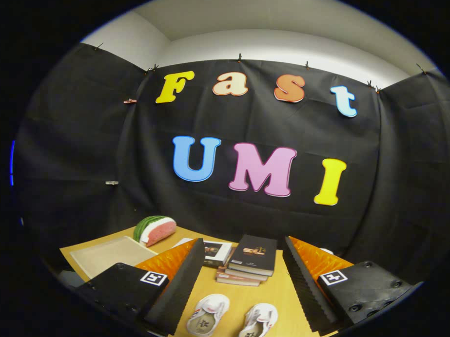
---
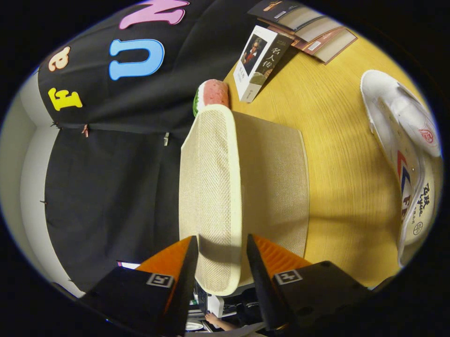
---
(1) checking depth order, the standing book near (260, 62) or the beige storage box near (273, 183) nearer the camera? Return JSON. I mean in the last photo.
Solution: {"value": "beige storage box"}
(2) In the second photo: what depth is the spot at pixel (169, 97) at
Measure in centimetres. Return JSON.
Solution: {"value_cm": 76.9}
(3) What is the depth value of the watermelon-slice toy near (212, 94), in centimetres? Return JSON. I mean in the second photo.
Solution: {"value_cm": 49.6}
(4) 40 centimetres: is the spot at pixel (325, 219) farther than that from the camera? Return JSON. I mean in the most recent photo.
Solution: {"value": false}
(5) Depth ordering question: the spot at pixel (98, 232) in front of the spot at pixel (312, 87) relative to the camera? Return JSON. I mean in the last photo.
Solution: {"value": false}
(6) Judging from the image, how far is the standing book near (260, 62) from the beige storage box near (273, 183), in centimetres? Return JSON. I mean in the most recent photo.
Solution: {"value_cm": 30.3}
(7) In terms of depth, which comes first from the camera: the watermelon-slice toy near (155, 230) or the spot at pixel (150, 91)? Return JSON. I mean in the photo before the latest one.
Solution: {"value": "watermelon-slice toy near (155, 230)"}
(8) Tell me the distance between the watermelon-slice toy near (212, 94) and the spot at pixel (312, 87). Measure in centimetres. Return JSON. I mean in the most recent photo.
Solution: {"value_cm": 37.6}
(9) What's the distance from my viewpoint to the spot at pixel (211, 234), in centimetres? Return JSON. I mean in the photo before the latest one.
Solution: {"value_cm": 95.5}
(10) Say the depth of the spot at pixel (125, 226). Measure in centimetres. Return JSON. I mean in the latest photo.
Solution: {"value_cm": 78.4}
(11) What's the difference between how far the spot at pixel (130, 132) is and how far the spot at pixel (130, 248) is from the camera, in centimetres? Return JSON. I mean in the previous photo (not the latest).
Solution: {"value_cm": 69.2}
